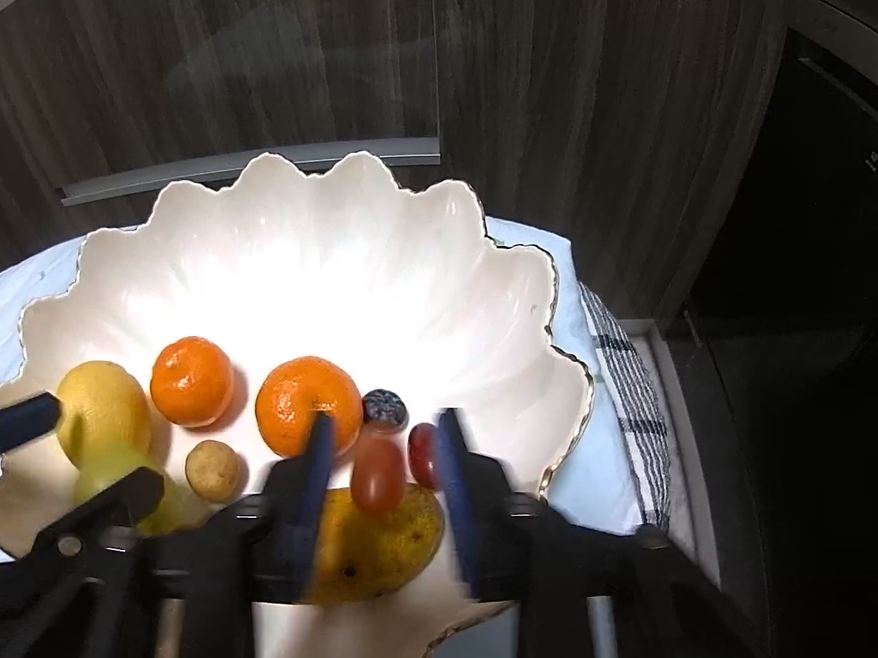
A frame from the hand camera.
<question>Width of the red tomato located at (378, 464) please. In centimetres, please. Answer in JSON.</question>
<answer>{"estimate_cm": 2}</answer>
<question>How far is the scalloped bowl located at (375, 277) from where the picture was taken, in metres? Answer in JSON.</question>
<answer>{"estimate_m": 0.25}</answer>
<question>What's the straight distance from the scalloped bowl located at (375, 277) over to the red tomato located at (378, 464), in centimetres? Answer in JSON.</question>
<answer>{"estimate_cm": 12}</answer>
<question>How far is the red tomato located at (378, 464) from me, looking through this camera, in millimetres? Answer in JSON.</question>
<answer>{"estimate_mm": 147}</answer>
